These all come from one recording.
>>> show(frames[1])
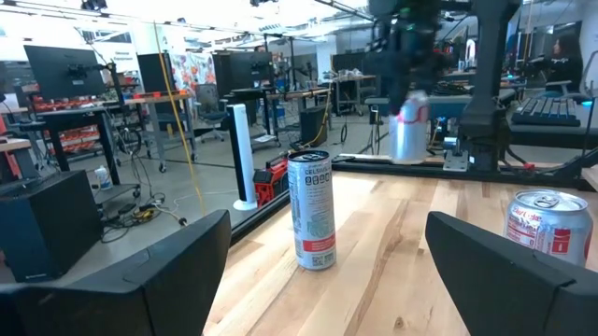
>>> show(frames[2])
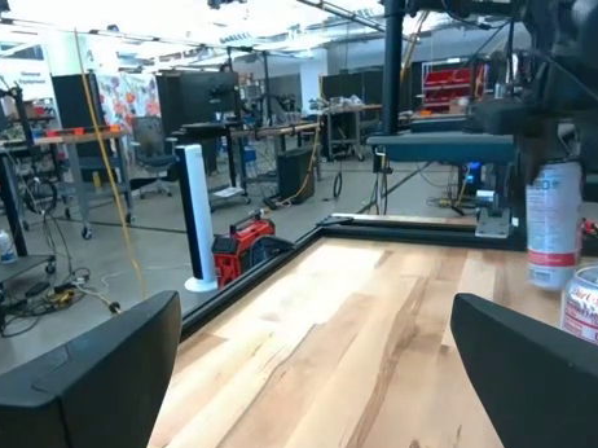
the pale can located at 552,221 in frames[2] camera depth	19 inches.
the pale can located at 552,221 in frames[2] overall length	6 inches.
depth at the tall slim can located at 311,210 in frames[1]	15 inches.
